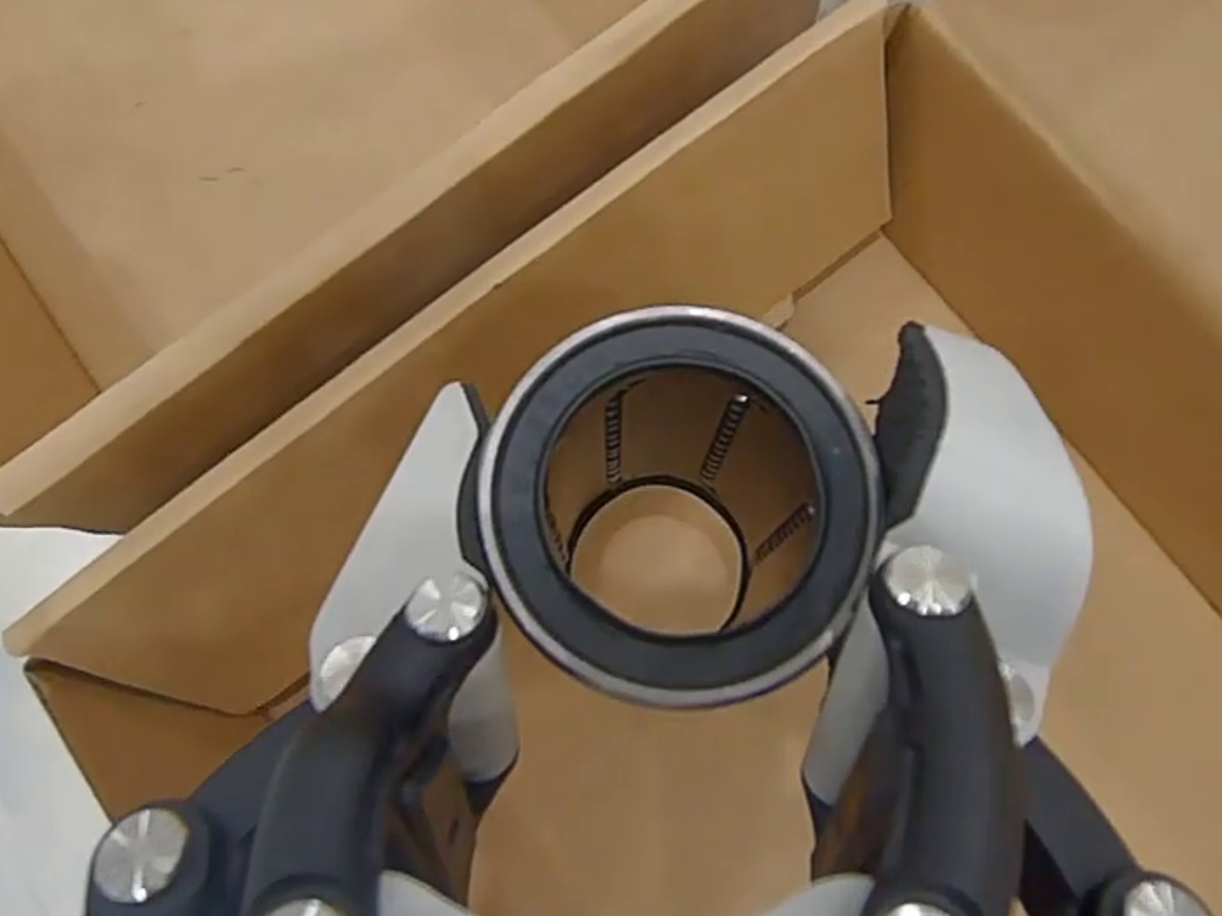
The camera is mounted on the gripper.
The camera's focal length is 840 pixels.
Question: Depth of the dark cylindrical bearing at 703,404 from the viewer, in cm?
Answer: 11.6

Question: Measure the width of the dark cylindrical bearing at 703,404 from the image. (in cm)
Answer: 4.8

